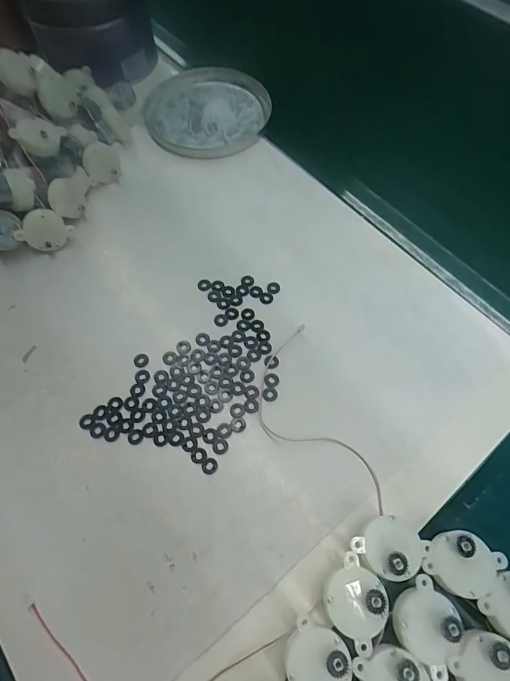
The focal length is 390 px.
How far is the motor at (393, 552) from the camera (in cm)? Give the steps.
Opposite edges: (367, 524), (416, 574)
Actual span ~ 4.0 cm
Span in pixels = sqrt((416 - 367)**2 + (574 - 524)**2) = 70 px
Depth = focal length * actual span / span in pixels = 390 * 4.0 / 70 = 22.3 cm
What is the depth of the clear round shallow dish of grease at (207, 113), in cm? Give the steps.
Opposite edges: (143, 113), (271, 113)
Actual span ~ 13.5 cm
Span in pixels = 271 - 143 = 128 px
Depth = focal length * actual span / span in pixels = 390 * 13.5 / 128 = 41.1 cm
